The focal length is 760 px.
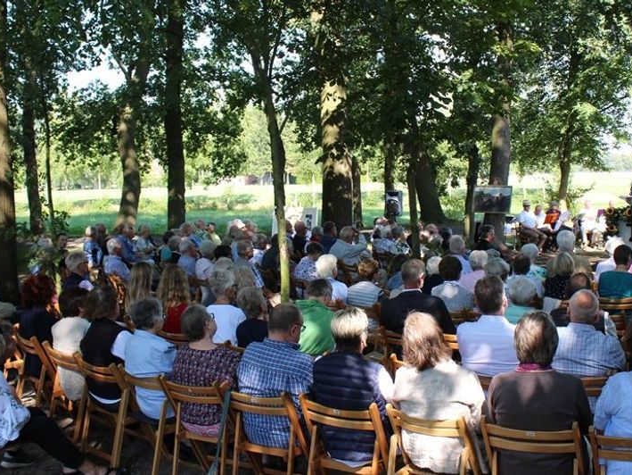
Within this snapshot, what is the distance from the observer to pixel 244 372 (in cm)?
460

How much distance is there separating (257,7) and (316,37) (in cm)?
103

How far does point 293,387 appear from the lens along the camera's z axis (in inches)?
177

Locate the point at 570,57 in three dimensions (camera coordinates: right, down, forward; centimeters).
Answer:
(924, -653, 2747)

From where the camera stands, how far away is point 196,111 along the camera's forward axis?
63.0 feet

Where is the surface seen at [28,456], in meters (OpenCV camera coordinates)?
(-2.10, 1.60, 5.60)

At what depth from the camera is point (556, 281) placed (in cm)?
708

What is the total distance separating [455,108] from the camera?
9.85 m

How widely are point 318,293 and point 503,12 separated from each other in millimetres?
5851

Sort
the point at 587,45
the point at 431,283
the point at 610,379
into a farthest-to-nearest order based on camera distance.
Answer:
the point at 587,45, the point at 431,283, the point at 610,379

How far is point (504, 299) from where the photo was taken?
16.6 feet

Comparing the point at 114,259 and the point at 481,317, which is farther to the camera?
the point at 114,259

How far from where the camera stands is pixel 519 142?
30.7m

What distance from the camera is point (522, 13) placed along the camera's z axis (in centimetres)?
1076

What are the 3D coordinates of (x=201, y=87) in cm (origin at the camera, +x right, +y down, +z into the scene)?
(-272, -353, 1805)

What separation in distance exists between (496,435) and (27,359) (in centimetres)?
431

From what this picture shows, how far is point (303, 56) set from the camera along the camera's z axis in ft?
32.8

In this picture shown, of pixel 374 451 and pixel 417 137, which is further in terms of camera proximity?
pixel 417 137

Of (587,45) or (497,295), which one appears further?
(587,45)

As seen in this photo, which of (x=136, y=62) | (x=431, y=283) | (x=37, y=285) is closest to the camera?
(x=37, y=285)

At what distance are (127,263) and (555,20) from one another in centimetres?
1864

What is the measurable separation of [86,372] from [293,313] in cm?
156

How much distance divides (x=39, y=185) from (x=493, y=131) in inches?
402
